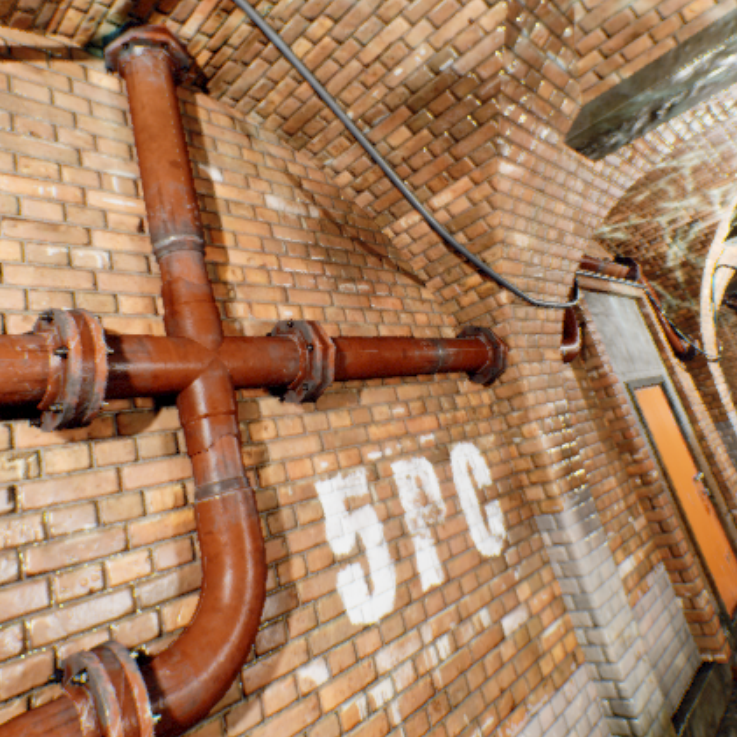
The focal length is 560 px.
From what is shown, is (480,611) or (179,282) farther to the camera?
(480,611)

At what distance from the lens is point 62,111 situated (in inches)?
84.4

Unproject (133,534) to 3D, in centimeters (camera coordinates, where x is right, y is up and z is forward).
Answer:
(-78, -53, 191)

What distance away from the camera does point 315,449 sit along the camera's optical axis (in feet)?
8.51

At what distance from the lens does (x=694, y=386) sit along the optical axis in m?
7.84

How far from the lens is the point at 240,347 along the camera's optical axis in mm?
2205

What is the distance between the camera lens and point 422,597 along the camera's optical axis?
280 cm

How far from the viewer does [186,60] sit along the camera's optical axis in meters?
2.43

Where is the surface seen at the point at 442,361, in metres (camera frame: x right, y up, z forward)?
(0.42, 0.06, 3.25)

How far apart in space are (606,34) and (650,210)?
4.18 meters

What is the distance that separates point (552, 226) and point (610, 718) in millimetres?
2966

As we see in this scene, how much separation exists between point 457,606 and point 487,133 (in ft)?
8.01

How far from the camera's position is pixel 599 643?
356cm

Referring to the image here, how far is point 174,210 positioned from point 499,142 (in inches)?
71.5

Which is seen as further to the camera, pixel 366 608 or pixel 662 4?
pixel 662 4

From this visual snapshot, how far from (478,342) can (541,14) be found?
1880 millimetres

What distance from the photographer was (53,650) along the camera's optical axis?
5.46 feet

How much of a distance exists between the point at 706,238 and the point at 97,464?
24.0 feet

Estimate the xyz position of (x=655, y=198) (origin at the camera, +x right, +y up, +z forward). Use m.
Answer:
(3.24, 1.94, 6.23)

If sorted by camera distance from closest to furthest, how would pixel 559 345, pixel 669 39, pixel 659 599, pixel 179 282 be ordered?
pixel 179 282
pixel 669 39
pixel 559 345
pixel 659 599

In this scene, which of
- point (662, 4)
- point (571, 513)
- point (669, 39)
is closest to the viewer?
point (662, 4)

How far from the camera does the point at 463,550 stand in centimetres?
313

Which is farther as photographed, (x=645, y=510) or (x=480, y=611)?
(x=645, y=510)
